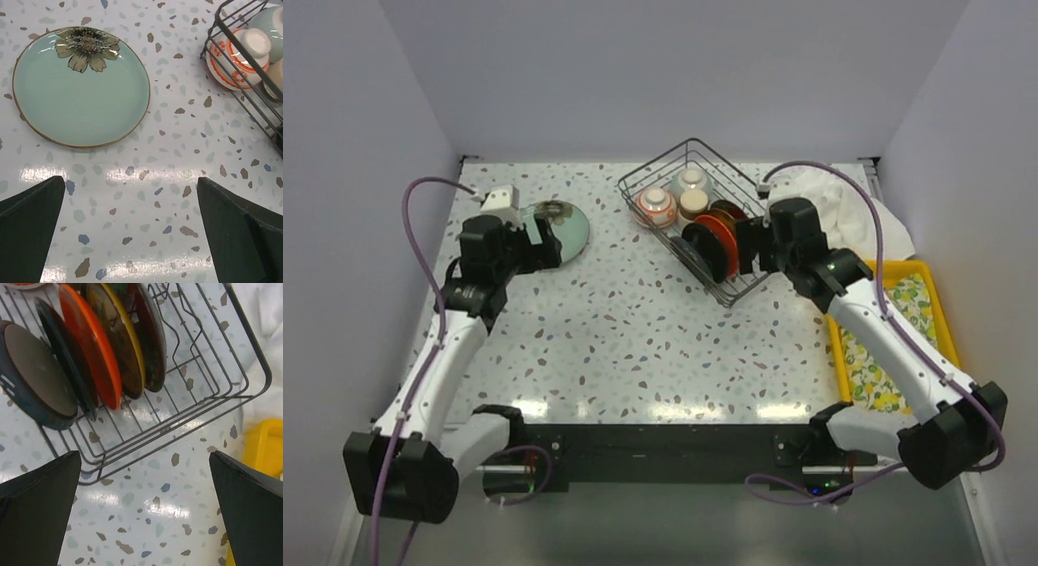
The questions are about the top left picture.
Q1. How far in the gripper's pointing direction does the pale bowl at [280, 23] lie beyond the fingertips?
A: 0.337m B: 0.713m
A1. A: 0.337m

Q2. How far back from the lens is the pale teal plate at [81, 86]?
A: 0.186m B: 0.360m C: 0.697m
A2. B: 0.360m

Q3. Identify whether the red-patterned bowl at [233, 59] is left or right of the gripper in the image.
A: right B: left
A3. A: right

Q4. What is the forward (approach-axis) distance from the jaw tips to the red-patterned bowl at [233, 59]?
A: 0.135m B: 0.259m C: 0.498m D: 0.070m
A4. B: 0.259m

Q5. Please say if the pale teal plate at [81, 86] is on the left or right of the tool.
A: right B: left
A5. B: left

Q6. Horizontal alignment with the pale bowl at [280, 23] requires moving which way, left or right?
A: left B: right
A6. B: right

